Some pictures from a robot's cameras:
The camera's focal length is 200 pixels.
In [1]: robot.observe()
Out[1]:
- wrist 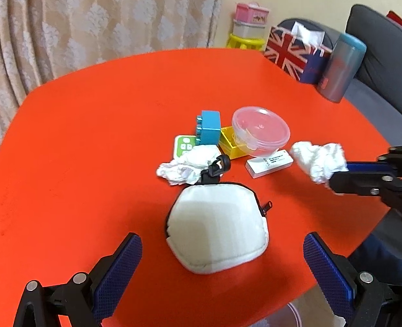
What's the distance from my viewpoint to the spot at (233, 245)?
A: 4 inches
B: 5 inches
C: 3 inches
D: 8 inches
B: 5 inches
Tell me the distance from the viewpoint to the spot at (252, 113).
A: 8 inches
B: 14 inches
A: 8 inches
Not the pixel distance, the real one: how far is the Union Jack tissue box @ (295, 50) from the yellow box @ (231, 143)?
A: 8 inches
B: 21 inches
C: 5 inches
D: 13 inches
D: 13 inches
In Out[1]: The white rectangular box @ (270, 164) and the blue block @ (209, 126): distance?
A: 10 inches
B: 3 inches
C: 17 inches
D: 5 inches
B: 3 inches
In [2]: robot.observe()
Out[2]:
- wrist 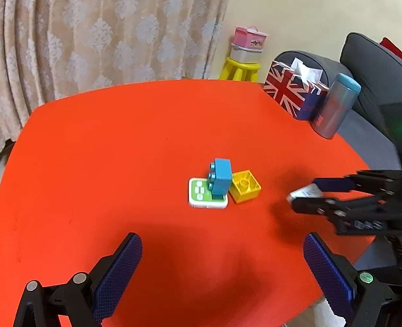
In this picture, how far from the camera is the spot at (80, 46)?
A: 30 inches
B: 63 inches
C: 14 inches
A: 30 inches
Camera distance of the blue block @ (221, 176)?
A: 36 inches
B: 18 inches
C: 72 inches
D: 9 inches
D: 9 inches
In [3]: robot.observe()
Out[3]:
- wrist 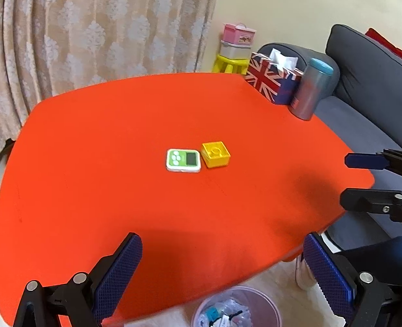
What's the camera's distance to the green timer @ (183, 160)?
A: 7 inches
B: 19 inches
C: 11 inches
C: 11 inches
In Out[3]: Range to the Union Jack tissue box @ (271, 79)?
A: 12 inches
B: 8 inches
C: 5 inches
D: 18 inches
D: 18 inches
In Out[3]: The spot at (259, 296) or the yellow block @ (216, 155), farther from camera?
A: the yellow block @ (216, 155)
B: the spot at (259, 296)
B: the spot at (259, 296)
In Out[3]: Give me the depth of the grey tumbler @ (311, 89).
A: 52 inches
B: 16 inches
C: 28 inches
B: 16 inches
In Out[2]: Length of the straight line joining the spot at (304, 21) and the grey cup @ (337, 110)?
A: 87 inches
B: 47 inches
B: 47 inches
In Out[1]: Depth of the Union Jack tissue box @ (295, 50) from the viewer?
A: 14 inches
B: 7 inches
A: 14 inches
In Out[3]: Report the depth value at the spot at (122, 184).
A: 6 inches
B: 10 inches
B: 10 inches
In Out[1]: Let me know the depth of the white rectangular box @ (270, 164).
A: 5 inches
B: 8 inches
B: 8 inches
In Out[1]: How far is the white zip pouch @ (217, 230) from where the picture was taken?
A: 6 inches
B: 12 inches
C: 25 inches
A: 6 inches
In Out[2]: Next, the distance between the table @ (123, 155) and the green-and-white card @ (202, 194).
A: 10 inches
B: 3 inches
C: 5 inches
C: 5 inches
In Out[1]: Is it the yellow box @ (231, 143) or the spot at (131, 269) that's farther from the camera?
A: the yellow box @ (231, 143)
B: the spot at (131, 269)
A: the yellow box @ (231, 143)
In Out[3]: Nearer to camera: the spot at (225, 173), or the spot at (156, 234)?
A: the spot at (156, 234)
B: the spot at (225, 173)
A: the spot at (156, 234)
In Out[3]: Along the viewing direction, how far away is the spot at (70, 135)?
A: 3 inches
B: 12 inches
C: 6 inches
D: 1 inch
B: 12 inches
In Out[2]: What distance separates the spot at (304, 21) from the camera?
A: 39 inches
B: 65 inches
A: 39 inches
